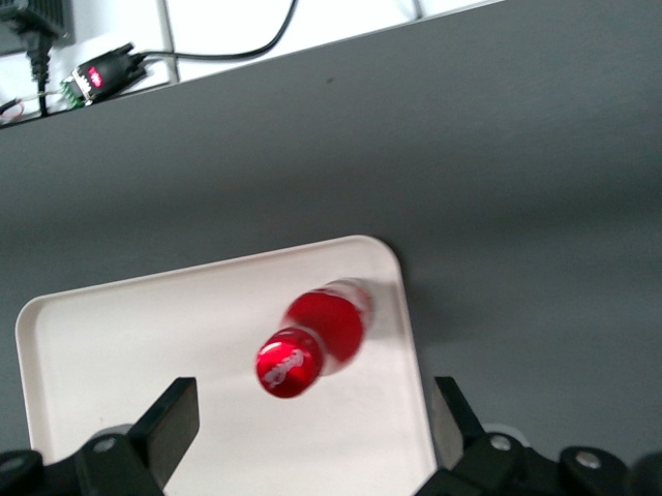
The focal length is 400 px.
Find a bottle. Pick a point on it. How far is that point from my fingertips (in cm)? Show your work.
Where the fingertips would meet: pixel (310, 385), depth ≈ 15.5 cm
Bottle: pixel (325, 324), depth ≈ 23.5 cm
Forward = object depth - fingertip depth = 23.5 - 15.5 = 8.0 cm
Right of the fingertips ≈ 0.4 cm
Down from the fingertips ≈ -0.8 cm
Straight-line distance = √(forward² + right² + down²) = √(8.0² + 0.4² + (-0.8)²) = 8.0 cm
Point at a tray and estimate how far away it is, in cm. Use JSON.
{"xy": [101, 348], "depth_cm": 38.2}
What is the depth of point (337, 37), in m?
0.359
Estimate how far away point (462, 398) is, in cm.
12.0
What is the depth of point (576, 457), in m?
0.089
